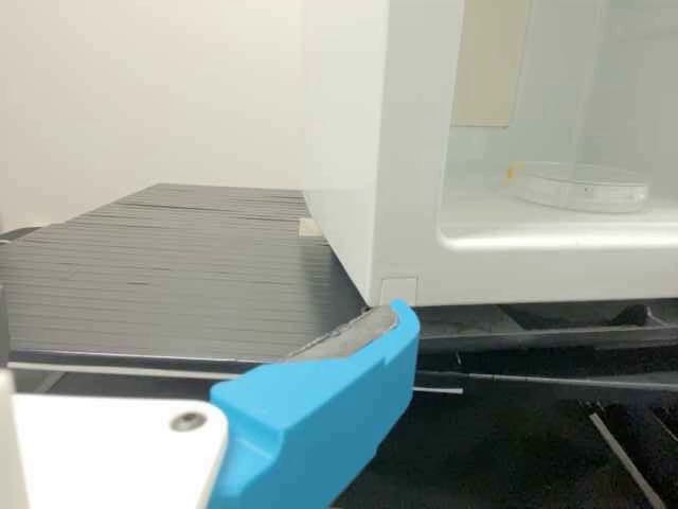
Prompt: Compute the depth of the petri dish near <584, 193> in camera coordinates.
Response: 0.309 m or so.

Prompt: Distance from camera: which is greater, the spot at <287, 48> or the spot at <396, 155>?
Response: I think the spot at <287, 48>.

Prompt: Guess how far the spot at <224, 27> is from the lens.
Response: About 0.967 m from the camera.

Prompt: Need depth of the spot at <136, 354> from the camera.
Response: The camera is 0.272 m from the spot at <136, 354>.

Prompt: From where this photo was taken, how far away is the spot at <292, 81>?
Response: I'd estimate 0.998 m.

